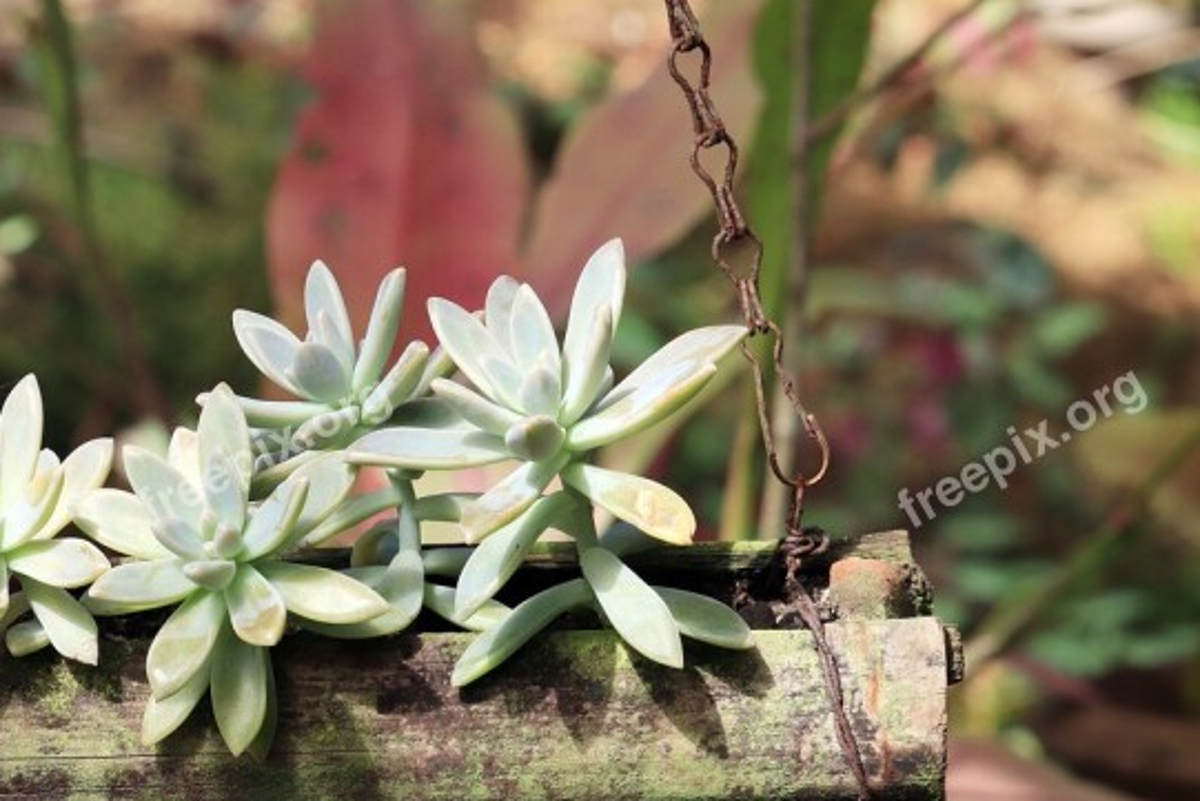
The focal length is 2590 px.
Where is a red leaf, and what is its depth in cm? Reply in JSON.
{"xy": [395, 156], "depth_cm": 98.2}
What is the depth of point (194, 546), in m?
0.586
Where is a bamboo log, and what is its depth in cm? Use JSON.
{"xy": [338, 739], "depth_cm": 60.0}
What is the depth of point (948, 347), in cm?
129.4
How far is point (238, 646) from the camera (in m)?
0.593
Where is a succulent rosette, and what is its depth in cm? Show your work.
Location: (557, 453)
Opposite edges: (509, 280), (642, 653)
Span in the image = sqrt((642 - 509)**2 + (653 - 280)**2) = 396 px
Real span ~ 9.0 cm
Depth = focal length * real span / span in the image = 2590 * 9.0 / 396 = 58.9 cm
